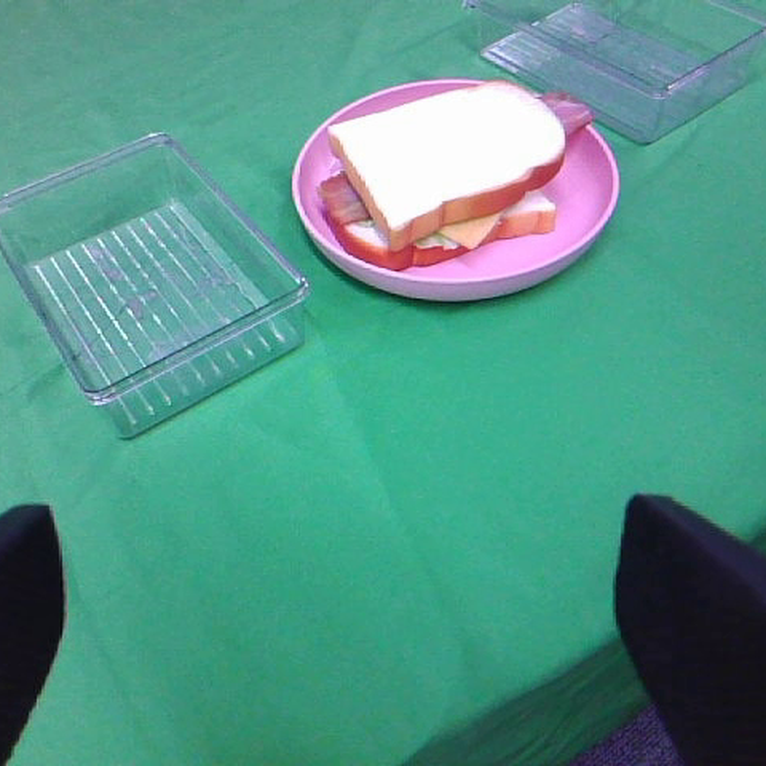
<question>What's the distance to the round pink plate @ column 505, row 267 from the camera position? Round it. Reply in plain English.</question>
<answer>The distance between the lens and the round pink plate @ column 505, row 267 is 20 in.</answer>
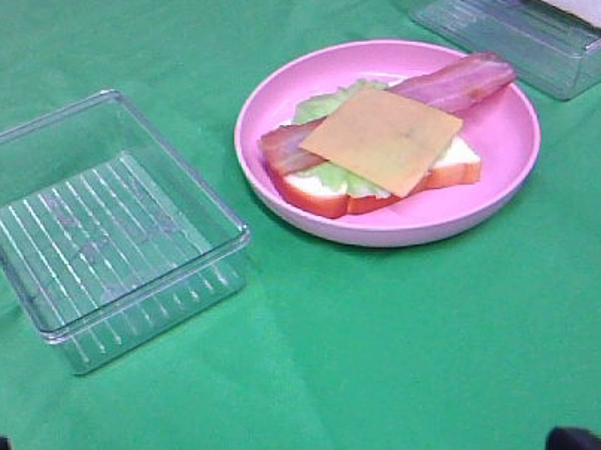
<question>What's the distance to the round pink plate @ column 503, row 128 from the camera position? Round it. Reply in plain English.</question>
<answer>The distance between the lens and the round pink plate @ column 503, row 128 is 21 in.</answer>
